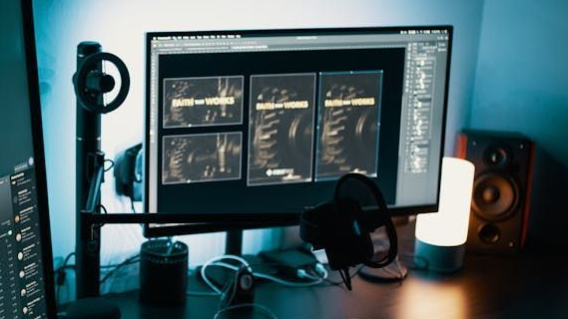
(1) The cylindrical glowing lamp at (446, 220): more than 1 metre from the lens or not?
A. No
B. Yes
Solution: B.
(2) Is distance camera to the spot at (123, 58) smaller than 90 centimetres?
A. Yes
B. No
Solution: B.
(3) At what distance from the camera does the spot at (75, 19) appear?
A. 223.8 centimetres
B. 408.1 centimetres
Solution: A.
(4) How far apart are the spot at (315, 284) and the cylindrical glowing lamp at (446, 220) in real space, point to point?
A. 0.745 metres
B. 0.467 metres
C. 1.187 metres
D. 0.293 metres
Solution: D.
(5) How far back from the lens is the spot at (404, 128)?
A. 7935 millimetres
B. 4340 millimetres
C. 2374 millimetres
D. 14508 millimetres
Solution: C.
